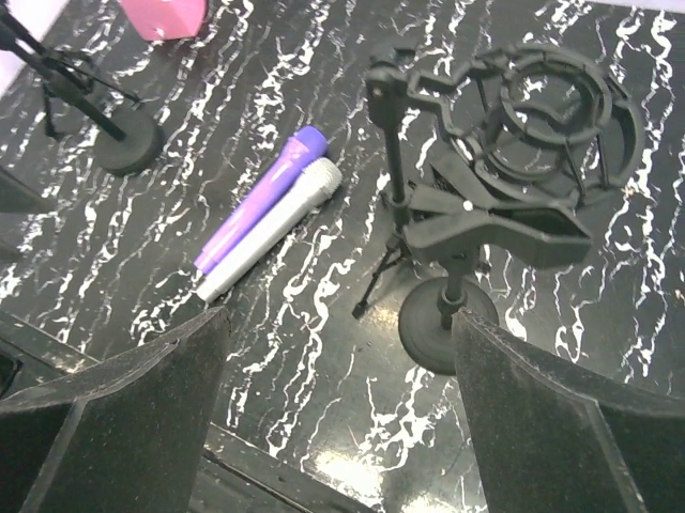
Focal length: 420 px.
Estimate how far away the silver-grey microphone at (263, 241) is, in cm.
52.7
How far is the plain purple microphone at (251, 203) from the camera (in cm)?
53.6
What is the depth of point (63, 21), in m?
0.776
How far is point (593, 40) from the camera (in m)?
0.552
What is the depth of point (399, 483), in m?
0.434
